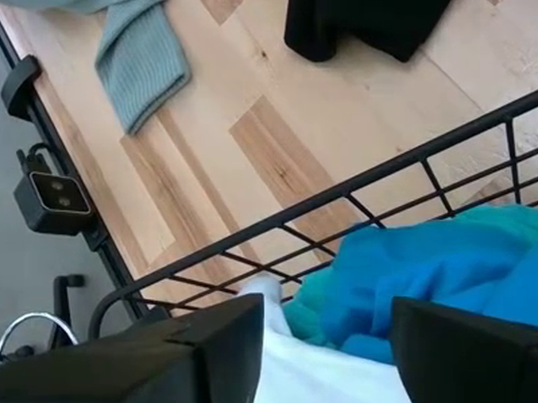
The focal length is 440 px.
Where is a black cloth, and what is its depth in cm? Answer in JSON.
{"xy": [391, 20], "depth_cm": 27.4}
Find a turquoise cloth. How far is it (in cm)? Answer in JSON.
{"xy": [140, 61], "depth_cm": 37.3}
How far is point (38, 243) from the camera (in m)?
1.810
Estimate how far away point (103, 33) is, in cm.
39.3
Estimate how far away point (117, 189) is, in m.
0.383
